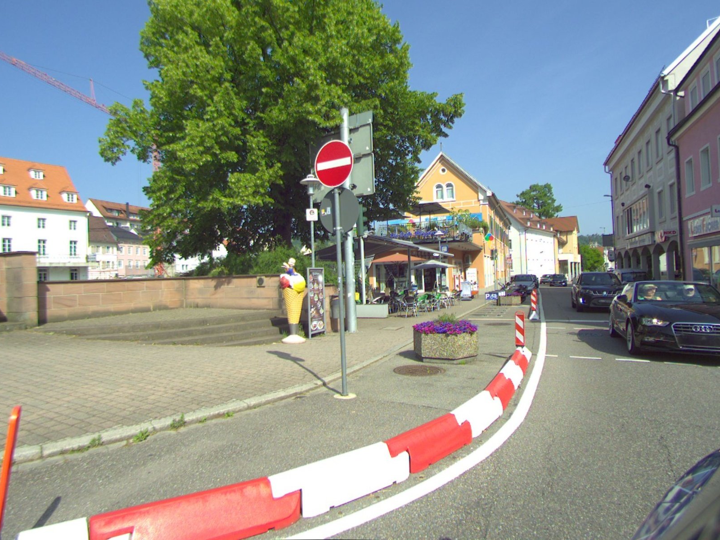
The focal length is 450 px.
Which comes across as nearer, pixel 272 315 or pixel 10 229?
pixel 272 315

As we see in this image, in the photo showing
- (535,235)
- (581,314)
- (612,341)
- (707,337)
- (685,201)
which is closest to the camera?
(707,337)

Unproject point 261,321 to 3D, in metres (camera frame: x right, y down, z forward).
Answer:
(-2.50, 1.26, 11.10)

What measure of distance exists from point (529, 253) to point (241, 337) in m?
71.9

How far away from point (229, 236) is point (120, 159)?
19.6 ft

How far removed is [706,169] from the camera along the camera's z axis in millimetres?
19659

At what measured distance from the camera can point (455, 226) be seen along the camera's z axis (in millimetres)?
29832

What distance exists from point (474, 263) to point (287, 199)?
23193mm

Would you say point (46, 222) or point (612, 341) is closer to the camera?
point (612, 341)

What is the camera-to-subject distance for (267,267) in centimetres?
1289

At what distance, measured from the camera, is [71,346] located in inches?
308

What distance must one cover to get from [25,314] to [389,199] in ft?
46.4

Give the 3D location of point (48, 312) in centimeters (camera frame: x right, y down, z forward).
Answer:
(-747, 98, 1021)

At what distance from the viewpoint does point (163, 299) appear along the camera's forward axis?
43.3 feet

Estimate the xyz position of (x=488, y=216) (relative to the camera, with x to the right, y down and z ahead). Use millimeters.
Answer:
(11208, -4551, 40097)

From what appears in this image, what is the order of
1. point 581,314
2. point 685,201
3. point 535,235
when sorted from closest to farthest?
1. point 581,314
2. point 685,201
3. point 535,235

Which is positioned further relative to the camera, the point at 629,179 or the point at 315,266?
the point at 629,179

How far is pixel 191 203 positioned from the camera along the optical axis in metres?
13.5

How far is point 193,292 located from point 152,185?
3.71 m

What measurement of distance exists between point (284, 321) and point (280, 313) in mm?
524

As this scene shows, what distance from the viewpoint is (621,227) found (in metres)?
39.8

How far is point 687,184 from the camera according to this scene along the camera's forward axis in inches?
869

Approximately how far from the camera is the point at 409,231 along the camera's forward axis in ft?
100
